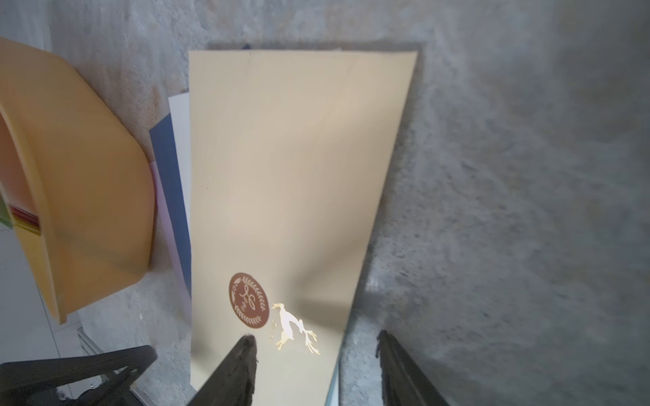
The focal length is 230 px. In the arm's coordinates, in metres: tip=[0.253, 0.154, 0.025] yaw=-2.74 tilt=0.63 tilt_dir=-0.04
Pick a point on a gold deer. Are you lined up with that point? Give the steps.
Gold deer: at (287, 317)
Where the gripper would land if lowered vertically: (333, 325)
Offset right in the picture ≈ -0.027 m
Offset up in the picture ≈ -0.006 m, after correcting for the viewing angle (in raw pixels, the point is above the landing spot)
Picture right, in the arm's axes = (cos(yaw), sin(yaw)) = (cos(-2.74), sin(-2.74)) = (-0.920, -0.391)
Picture up, in the arm's axes = (-sin(yaw), cos(yaw)) = (0.391, -0.920)
Move = offset right × picture right + offset up × picture up = -0.027 × (-0.920, -0.391) + (-0.006) × (0.391, -0.920) = (0.022, 0.016) m
New position = tip + move = (0.253, 0.154) + (0.022, 0.016) = (0.275, 0.170) m
Length of the move = √(0.022² + 0.016²) = 0.027 m
Lined up (within 0.02 m)? 0.027 ≥ 0.02, so no
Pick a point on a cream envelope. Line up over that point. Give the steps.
Cream envelope: at (294, 116)
Where the gripper would land if lowered vertically: (333, 325)
Offset right in the picture ≈ -0.017 m
Offset up in the picture ≈ 0.087 m
Picture right, in the arm's axes = (cos(yaw), sin(yaw)) = (cos(-2.74), sin(-2.74)) = (-0.920, -0.391)
Picture up, in the arm's axes = (-sin(yaw), cos(yaw)) = (0.391, -0.920)
Move = offset right × picture right + offset up × picture up = -0.017 × (-0.920, -0.391) + 0.087 × (0.391, -0.920) = (0.050, -0.073) m
New position = tip + move = (0.253, 0.154) + (0.050, -0.073) = (0.303, 0.081) m
Length of the move = √(0.050² + (-0.073)²) = 0.088 m
Lined up to begin with (within 0.02 m)? 0.088 ≥ 0.02, so no
